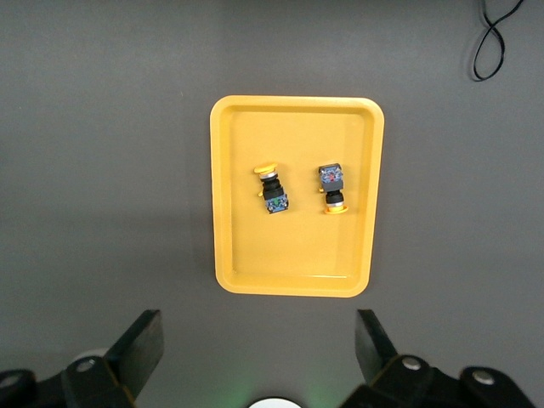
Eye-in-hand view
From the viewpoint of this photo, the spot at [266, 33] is 49.6 cm away.
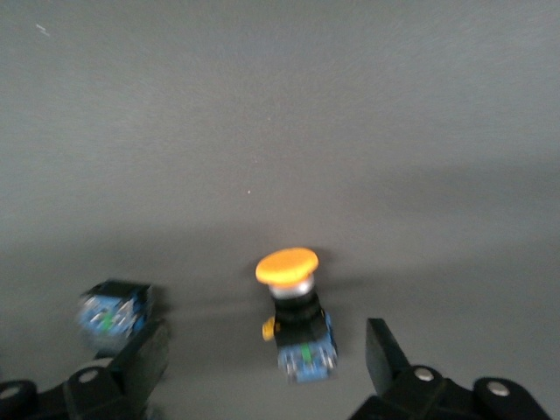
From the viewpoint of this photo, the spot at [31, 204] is 23.0 cm away.
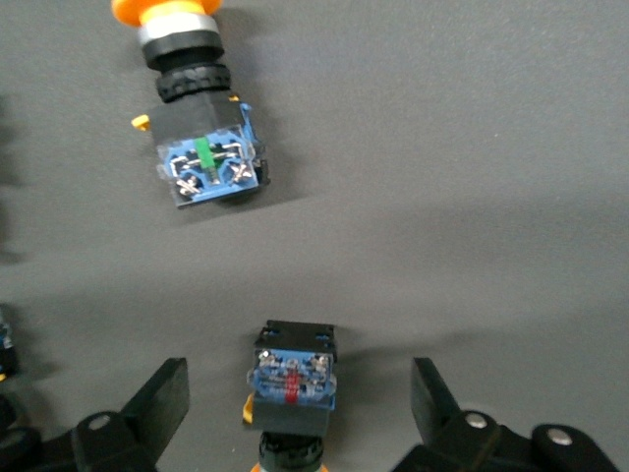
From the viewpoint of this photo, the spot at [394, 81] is 16.0 cm away.
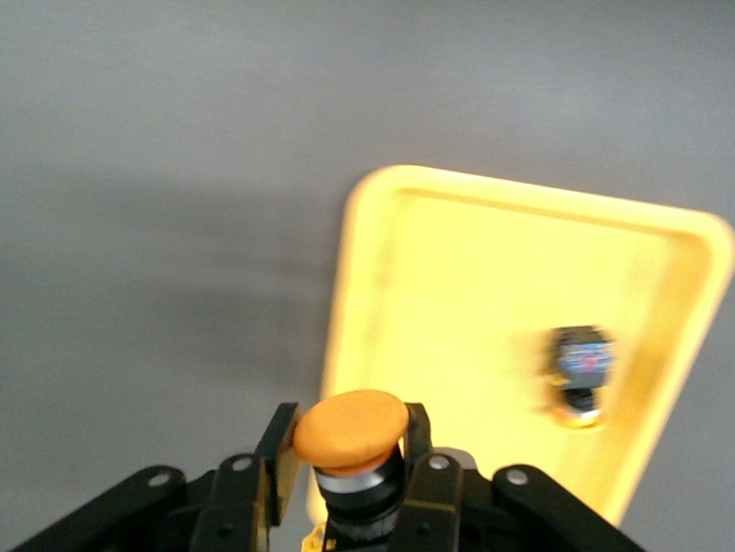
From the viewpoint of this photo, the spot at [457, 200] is 31.9 cm away.
